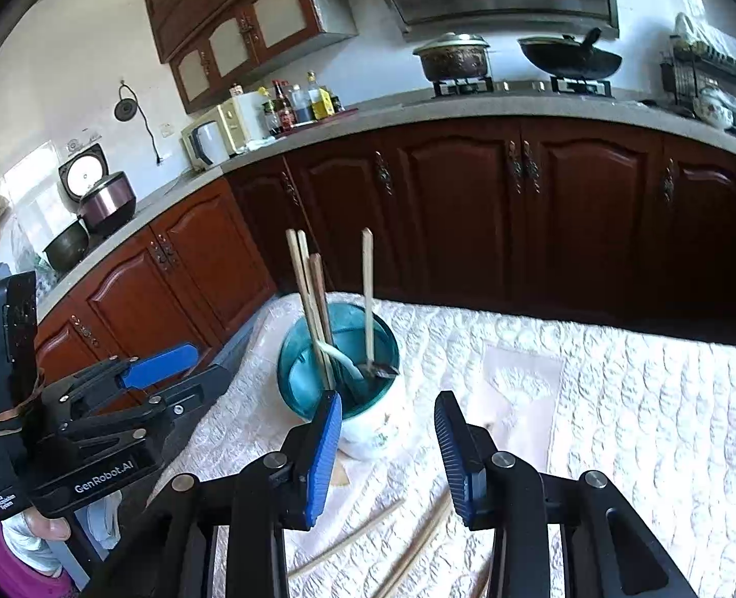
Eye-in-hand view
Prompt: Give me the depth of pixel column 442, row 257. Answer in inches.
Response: Estimated at 41.0 in.

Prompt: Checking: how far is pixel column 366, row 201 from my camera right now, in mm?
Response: Estimated at 1035 mm.

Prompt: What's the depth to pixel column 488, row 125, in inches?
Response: Its depth is about 27.0 in.

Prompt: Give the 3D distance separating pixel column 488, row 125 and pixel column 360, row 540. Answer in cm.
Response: I get 88.3 cm.

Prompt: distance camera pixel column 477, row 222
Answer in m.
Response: Pixel column 477, row 222 sits about 0.894 m away.

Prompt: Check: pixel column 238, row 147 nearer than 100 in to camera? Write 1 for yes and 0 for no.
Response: 1

